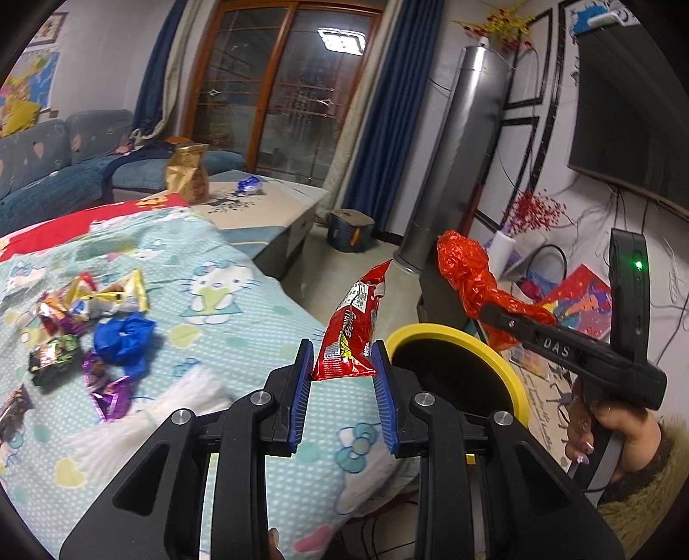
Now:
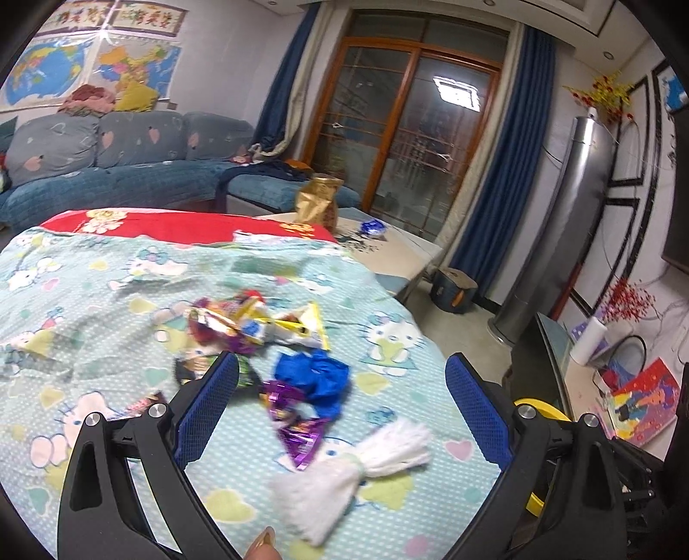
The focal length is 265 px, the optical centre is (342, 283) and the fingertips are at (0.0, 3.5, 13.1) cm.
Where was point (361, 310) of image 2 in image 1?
[187, 265]
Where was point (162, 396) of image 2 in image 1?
[24, 387]
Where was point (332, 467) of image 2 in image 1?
[123, 424]
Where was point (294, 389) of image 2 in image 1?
[97, 353]
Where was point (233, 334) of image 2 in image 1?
[62, 317]
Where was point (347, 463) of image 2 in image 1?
[138, 420]
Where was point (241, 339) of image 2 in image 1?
[70, 319]
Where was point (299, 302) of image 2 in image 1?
[126, 272]
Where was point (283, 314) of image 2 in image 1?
[107, 287]
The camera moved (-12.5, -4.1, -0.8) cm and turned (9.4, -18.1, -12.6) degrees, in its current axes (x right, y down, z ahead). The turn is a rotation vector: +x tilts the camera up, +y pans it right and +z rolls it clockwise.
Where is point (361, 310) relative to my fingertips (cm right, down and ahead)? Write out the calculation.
In image 1: (187, 265)
Lens distortion: too large to triangulate
Estimated depth ≈ 37.6 cm
Right of the camera ≈ 2.6 cm
Down from the camera ≈ 4.0 cm
From the fingertips = (right, down, depth) - fingertips = (2.6, 4.0, 37.6) - (0.0, 3.5, 13.1) = (2.6, 0.5, 24.5) cm
Between the fingers? no
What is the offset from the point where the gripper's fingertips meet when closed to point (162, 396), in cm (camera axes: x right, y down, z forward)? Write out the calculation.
In image 1: (24, 387)
Lens distortion: too large to triangulate
Estimated depth ≈ 16.7 cm
Right of the camera ≈ -14.9 cm
Down from the camera ≈ 9.4 cm
From the fingertips = (right, down, depth) - fingertips = (-14.9, 9.4, 16.7) - (0.0, 3.5, 13.1) = (-14.9, 5.9, 3.6) cm
Between the fingers? no
